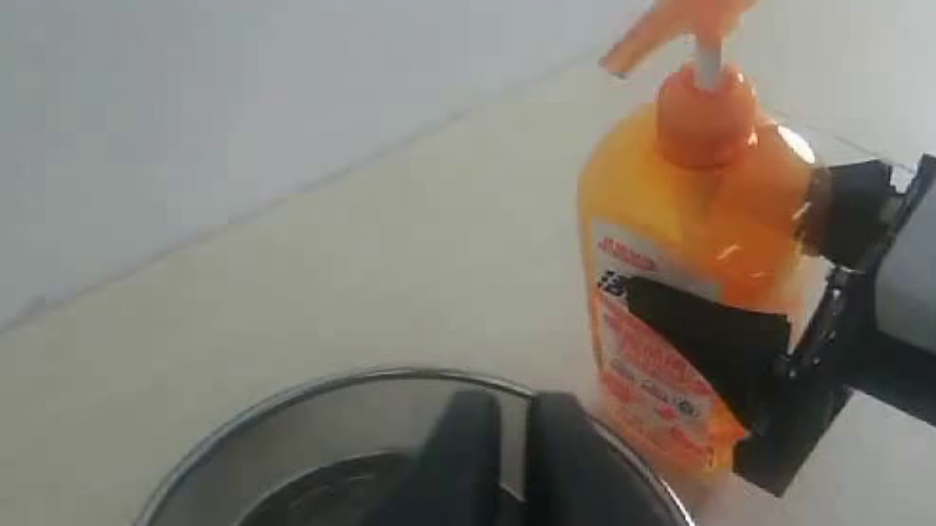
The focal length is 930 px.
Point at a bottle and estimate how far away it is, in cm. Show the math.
Location: (697, 198)
Edge pixels: (578, 200), (801, 224)
Span in pixels = sqrt((801 - 578)^2 + (224 - 200)^2) = 224 px
Actual span: about 8.4 cm
Distance from the camera = focal length * actual span / span in pixels = 930 * 8.4 / 224 = 34.9 cm
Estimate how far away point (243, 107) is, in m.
0.551
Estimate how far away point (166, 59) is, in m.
0.494
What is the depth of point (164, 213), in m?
0.546
